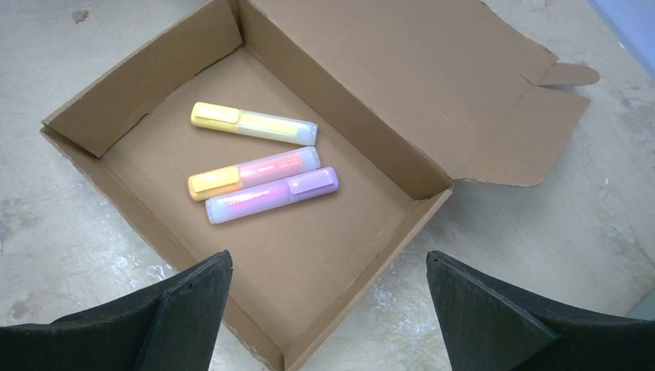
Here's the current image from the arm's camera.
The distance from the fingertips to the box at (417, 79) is 0.216 m.
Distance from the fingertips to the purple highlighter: 0.160 m.
